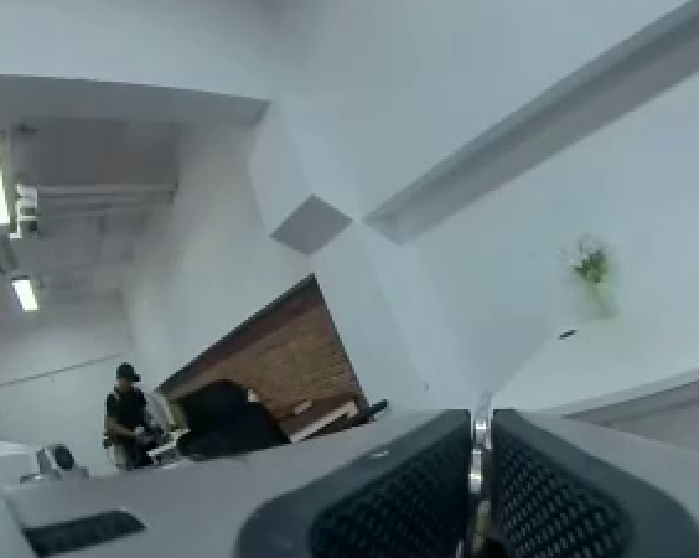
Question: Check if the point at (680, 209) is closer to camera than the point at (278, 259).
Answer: Yes.

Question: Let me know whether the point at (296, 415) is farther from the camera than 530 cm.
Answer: No.

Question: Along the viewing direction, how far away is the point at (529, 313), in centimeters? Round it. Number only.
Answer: 130

